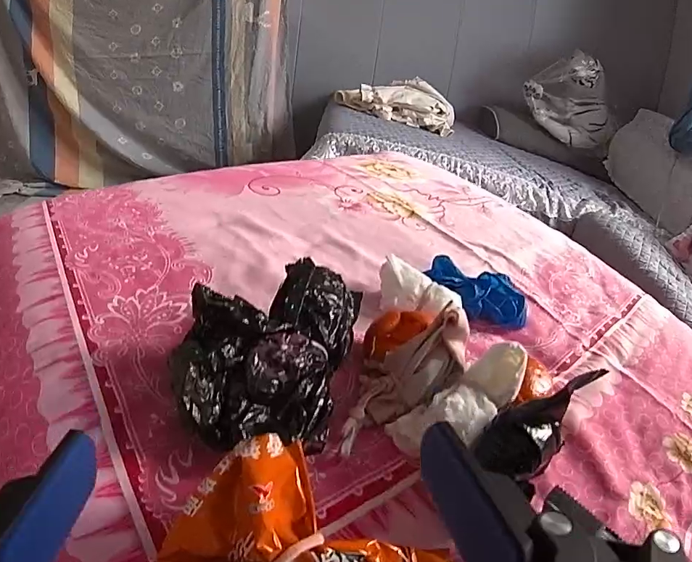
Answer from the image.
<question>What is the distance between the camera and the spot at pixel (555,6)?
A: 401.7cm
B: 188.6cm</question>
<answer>B</answer>
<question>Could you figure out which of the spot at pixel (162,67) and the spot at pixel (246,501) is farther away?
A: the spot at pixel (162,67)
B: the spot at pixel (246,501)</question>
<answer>A</answer>
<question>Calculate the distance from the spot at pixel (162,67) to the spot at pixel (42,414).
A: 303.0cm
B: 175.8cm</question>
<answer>B</answer>
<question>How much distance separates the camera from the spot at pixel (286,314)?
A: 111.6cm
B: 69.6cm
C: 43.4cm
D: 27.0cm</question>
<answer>D</answer>
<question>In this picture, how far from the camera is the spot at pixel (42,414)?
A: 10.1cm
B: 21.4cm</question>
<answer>B</answer>
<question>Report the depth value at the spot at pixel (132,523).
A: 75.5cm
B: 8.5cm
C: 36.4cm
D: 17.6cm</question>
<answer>D</answer>
